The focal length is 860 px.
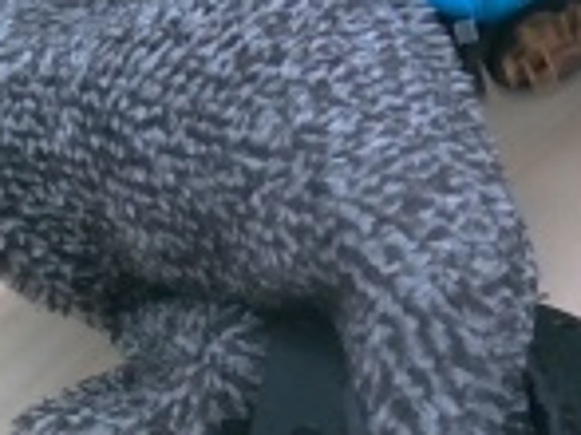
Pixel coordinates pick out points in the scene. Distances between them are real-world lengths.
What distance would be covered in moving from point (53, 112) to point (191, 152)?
0.070 feet

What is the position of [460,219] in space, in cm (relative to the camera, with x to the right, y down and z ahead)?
(1.7, 0.0, 8.4)

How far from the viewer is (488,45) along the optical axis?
14.2cm

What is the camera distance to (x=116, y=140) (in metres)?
0.10

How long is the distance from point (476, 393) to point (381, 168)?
0.02m

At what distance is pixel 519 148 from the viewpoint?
203 millimetres

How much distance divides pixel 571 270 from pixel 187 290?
106 millimetres

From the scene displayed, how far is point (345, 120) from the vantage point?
0.09 m

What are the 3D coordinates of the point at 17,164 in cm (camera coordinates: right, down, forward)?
(-3.4, -0.6, 11.0)

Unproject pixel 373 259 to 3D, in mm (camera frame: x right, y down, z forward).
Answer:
(8, 4, 83)

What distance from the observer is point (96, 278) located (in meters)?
0.12

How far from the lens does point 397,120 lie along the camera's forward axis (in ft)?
0.29

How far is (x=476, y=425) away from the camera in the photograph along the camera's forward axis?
76 millimetres

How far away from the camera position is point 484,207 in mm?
85

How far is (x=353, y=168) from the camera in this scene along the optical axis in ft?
0.28
